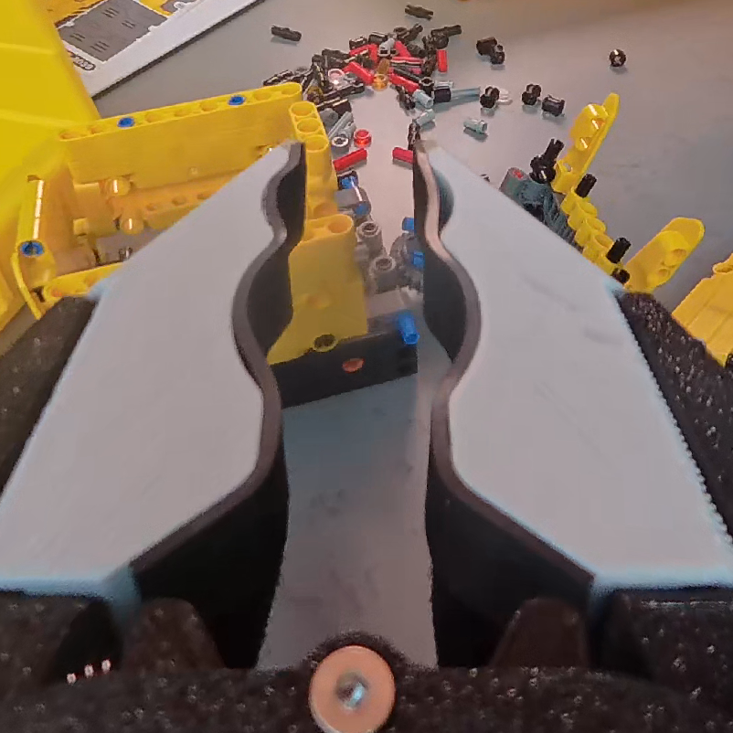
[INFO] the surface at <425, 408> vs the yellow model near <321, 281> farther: surface at <425, 408>
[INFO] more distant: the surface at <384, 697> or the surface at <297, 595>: surface at <297, 595>
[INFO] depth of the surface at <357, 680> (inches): 2.4
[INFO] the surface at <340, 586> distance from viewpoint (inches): 7.8
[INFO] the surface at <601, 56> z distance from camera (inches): 13.5
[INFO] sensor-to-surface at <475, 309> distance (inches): 3.7
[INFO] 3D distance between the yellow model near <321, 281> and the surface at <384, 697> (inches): 5.2
